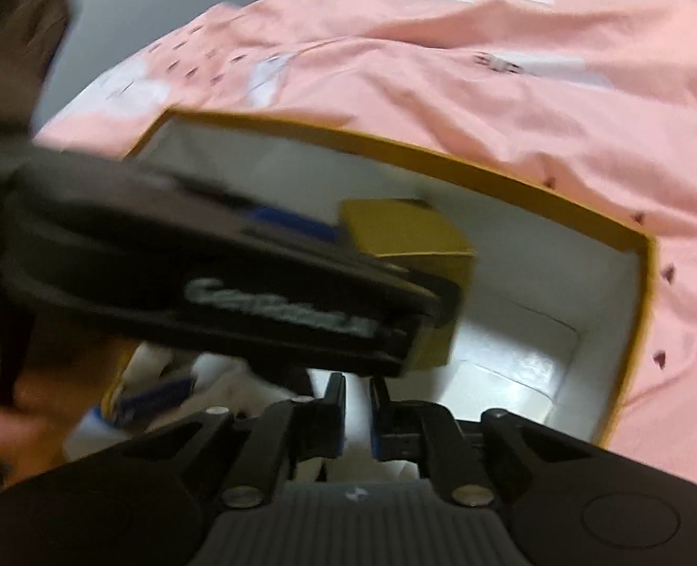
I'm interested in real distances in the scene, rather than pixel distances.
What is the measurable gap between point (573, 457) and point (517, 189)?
11.5 centimetres

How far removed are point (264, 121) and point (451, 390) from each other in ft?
0.592

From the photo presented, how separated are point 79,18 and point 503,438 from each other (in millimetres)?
1387

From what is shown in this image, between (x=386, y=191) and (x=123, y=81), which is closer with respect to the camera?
(x=386, y=191)

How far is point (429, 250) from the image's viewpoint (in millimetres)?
142

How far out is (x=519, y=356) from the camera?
0.655 ft

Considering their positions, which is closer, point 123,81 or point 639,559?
point 639,559

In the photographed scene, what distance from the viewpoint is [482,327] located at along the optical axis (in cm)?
21.2

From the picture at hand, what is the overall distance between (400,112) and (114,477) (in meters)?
0.330

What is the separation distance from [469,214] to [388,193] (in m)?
0.045

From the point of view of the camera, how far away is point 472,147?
0.291 m

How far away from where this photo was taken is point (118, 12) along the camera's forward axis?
2.812 feet

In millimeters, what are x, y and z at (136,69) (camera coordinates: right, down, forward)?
(-293, -294, 425)

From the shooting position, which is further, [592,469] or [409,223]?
[409,223]

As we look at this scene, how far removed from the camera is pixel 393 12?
0.379 meters

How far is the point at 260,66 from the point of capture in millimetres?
387

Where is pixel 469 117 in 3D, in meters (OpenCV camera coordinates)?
(0.099, -0.138, 0.294)

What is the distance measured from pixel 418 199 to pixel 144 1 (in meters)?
1.322

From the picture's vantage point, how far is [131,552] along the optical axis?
0.122ft

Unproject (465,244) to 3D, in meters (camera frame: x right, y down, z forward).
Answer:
(0.045, -0.015, 0.147)

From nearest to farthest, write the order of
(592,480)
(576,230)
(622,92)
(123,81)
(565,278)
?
(592,480) < (576,230) < (565,278) < (622,92) < (123,81)

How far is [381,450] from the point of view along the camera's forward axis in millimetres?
91

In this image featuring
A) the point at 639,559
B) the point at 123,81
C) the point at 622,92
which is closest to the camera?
the point at 639,559
